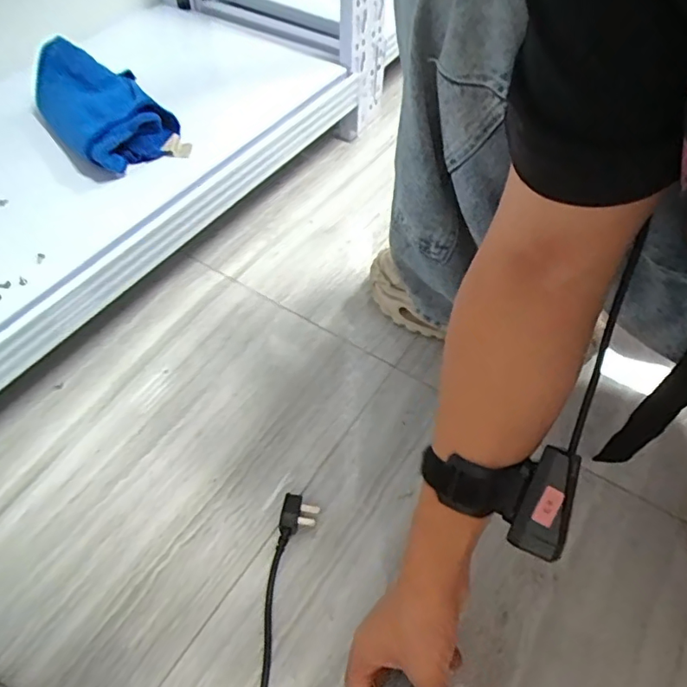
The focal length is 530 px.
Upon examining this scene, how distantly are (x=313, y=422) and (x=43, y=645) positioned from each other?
318 mm

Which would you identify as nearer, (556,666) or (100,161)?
(556,666)

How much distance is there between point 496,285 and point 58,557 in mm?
478

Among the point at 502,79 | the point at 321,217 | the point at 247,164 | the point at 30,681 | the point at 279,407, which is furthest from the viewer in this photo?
the point at 321,217

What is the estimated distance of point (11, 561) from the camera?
50.9 centimetres

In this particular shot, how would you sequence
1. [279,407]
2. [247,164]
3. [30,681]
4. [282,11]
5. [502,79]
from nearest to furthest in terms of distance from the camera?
[502,79] < [30,681] < [279,407] < [247,164] < [282,11]

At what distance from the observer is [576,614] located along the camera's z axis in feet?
1.591

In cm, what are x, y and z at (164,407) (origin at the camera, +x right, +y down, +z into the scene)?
(-20.5, 7.3, 60.9)

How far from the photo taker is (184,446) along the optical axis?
0.578m

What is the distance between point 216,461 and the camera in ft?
1.868

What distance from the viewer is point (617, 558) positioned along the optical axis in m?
0.511

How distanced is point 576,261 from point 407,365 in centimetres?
35.9

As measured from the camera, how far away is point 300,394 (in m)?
0.621

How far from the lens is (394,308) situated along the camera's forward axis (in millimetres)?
668

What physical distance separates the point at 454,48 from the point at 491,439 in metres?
0.233

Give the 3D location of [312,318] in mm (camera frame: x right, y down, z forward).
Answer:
(-40, -32, 690)

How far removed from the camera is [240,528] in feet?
1.732

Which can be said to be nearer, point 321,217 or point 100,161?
point 100,161

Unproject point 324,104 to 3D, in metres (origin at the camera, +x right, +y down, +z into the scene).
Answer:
(-0.029, -0.352, 0.783)

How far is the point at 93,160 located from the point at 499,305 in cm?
53.4

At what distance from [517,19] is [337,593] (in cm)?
46.5

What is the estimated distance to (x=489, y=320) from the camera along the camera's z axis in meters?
0.319

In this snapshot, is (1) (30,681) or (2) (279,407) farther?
(2) (279,407)
